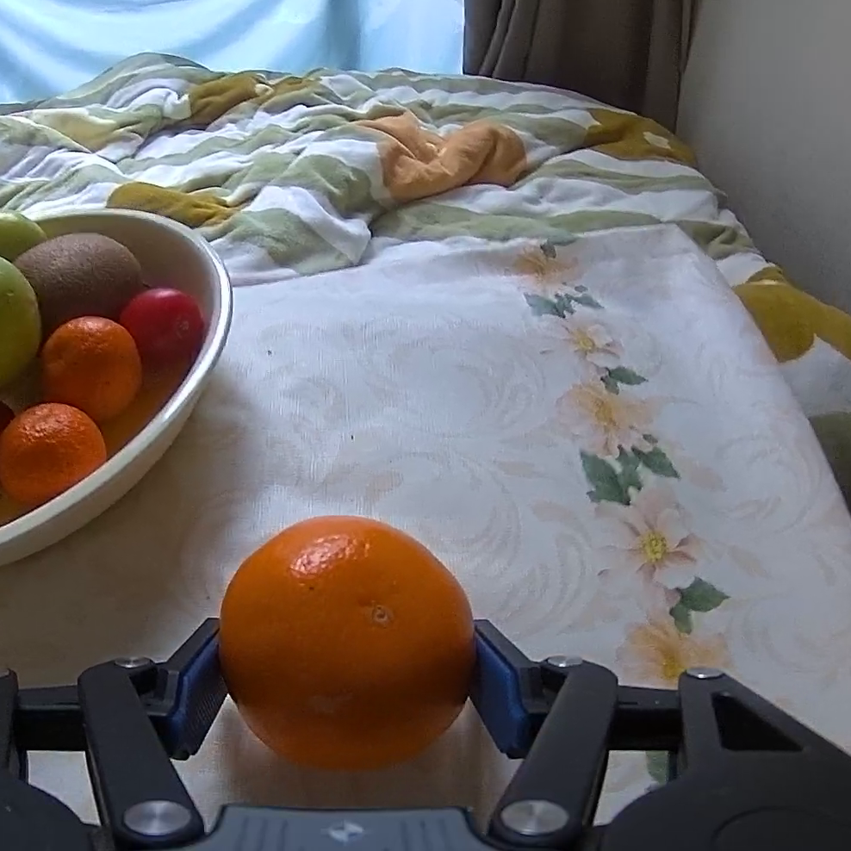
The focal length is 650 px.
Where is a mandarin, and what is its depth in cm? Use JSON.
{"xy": [345, 632], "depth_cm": 11.2}
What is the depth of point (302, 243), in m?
0.55
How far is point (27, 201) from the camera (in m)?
0.69
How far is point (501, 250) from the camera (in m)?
0.30
